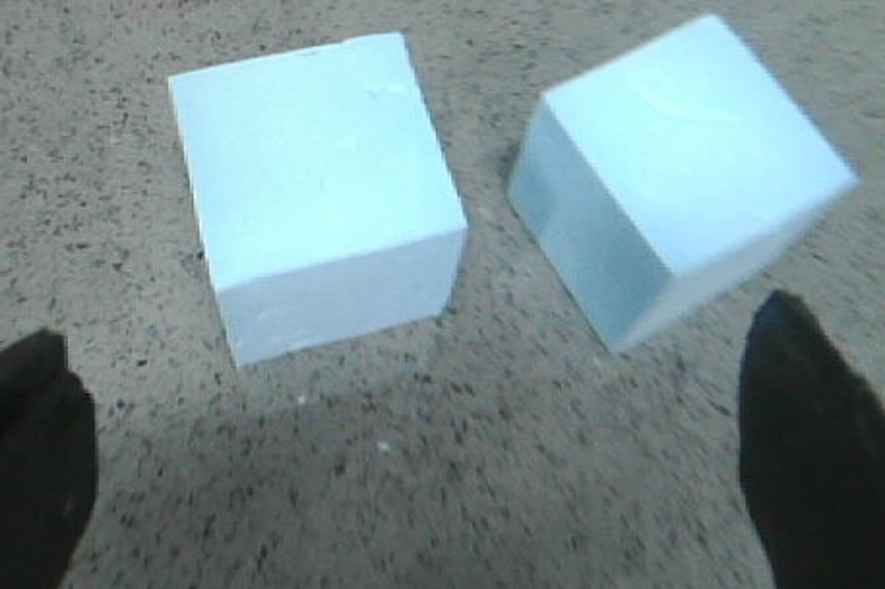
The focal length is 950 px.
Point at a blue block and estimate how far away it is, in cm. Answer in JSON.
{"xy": [332, 219], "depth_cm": 22.1}
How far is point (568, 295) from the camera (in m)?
0.283
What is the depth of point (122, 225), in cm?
27.7
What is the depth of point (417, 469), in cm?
25.5
